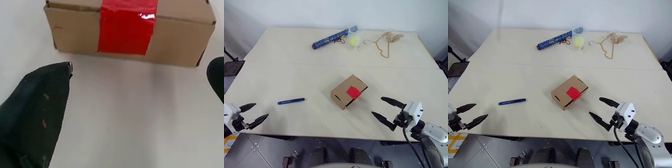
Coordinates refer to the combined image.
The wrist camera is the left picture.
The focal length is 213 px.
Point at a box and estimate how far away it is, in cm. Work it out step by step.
Position in the image: (127, 15)
Edge pixels: (46, 3), (215, 23)
Apparent size = sqrt((215 - 46)^2 + (23 - 3)^2) = 170 px
True size: about 13.6 cm
Distance = focal length * true size / apparent size = 213 * 13.6 / 170 = 17.0 cm
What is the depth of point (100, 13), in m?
0.16
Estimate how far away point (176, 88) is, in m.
0.18
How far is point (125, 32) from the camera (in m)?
0.17
